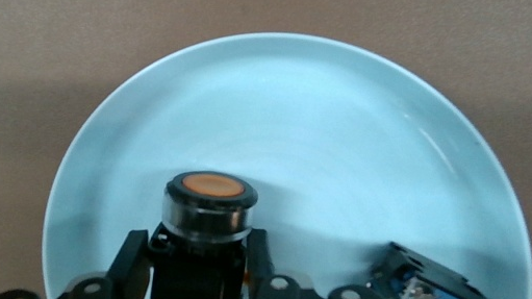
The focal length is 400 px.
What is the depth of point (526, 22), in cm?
14.9
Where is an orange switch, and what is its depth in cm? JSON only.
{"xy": [207, 238], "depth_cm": 13.6}
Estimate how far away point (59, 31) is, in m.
0.18
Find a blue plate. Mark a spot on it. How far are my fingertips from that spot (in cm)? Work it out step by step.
Where the fingertips would meet: pixel (197, 252), depth: about 16.4 cm
Blue plate: pixel (323, 118), depth: about 15.9 cm
Ahead = object depth - fingertip depth = 15.9 - 16.4 = -0.5 cm
Right of the fingertips: about 5.0 cm
Down from the fingertips: about -5.5 cm
Total distance = sqrt(ahead^2 + right^2 + down^2) = sqrt((-0.5)^2 + 5.0^2 + (-5.5)^2) = 7.4 cm
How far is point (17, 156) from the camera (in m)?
0.19
